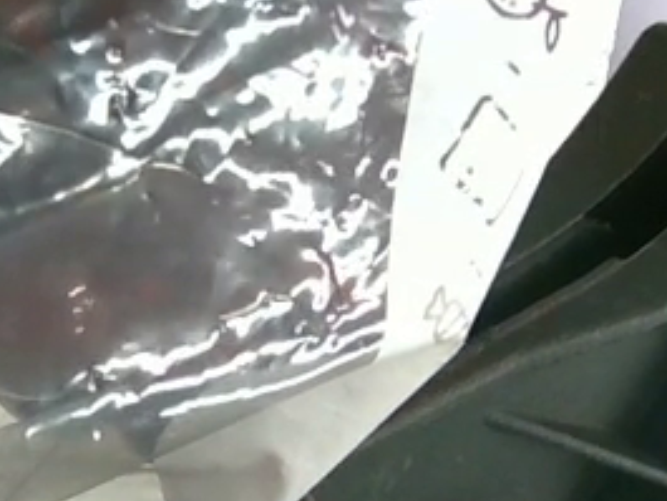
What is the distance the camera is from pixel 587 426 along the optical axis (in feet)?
0.60

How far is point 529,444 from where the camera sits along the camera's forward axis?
6.93 inches

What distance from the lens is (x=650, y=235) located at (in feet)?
0.68

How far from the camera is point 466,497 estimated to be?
17.2 centimetres

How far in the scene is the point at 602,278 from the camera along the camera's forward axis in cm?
17.6

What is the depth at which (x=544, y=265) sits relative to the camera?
0.624ft

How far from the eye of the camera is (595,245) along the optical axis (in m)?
0.20
